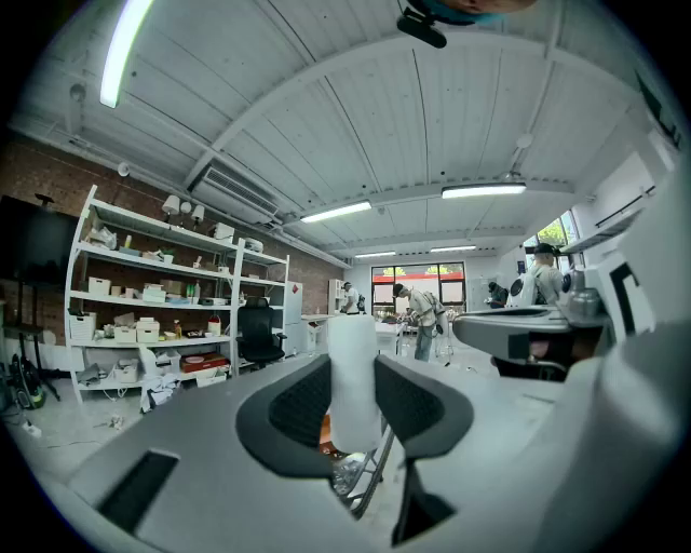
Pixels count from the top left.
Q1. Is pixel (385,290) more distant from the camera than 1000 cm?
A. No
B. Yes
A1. A

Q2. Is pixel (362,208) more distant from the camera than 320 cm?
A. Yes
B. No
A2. B

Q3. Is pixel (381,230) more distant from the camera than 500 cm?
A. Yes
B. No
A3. B

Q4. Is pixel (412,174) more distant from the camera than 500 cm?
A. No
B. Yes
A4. A

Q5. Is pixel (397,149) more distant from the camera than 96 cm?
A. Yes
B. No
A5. A

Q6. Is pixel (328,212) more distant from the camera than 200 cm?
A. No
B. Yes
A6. B

